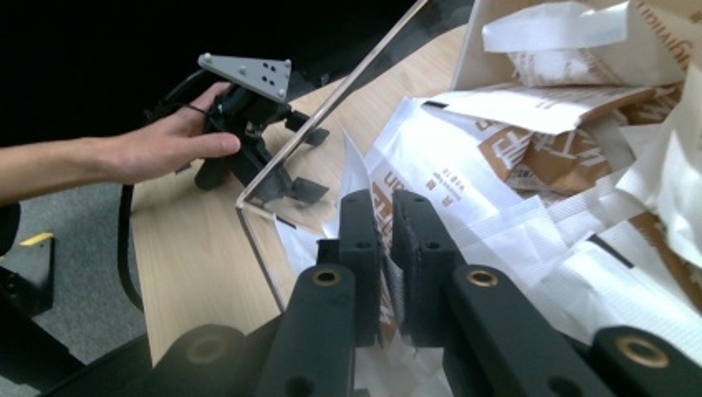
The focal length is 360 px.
At what distance from the camera does the white packet seen at 431,166 appear?
11.5 centimetres.
is point 28,240 more distant from the lens than point 393,62
Yes.
Need depth of point 557,146 from the camera.
10.3 centimetres.
